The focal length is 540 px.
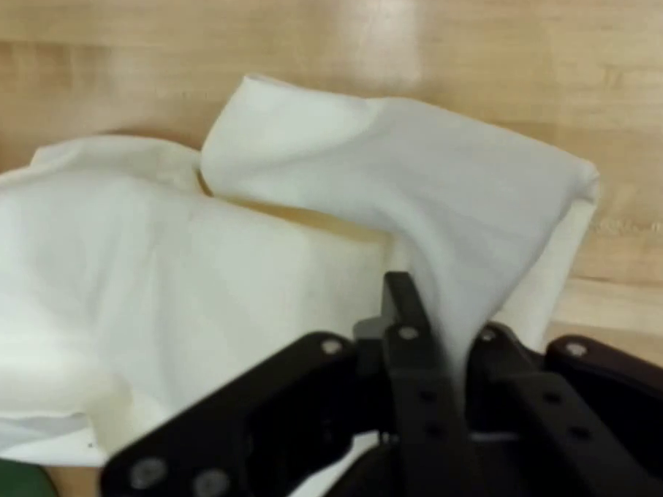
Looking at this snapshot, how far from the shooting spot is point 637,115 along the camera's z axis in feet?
0.83

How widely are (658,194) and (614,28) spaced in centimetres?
8.1

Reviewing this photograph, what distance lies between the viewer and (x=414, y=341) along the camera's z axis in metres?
0.12

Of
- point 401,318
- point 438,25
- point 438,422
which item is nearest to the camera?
point 438,422

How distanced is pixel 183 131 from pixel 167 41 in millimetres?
49

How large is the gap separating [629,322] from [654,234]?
49 mm

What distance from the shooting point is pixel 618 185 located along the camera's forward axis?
265mm

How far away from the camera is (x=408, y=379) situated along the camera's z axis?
101 millimetres

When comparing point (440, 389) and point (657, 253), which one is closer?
point (440, 389)

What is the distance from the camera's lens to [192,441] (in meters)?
0.09

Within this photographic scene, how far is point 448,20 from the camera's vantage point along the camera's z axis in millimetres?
258

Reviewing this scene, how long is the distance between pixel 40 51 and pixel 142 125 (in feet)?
0.24

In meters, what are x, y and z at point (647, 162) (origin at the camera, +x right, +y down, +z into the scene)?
(0.151, -0.041, 0.260)

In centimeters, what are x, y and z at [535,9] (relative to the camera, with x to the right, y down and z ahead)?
(9.4, -11.0, 24.9)

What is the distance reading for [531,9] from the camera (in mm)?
250

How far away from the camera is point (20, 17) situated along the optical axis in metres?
0.30

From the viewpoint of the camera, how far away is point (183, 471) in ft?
0.27

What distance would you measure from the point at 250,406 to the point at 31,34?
0.990 ft

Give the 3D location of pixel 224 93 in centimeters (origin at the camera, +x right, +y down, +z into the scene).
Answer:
(-5.9, -8.5, 29.3)

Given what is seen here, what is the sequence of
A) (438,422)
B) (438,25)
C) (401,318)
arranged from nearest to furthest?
(438,422) → (401,318) → (438,25)

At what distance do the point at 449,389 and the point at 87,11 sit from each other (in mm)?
295

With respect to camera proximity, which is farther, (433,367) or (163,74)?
(163,74)
